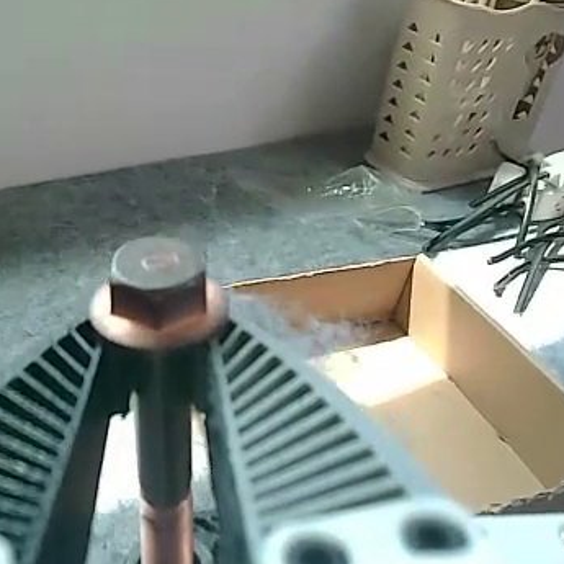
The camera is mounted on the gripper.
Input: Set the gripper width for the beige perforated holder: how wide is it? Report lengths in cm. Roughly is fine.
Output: about 14cm
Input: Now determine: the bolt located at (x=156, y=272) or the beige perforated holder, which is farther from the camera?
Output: the beige perforated holder
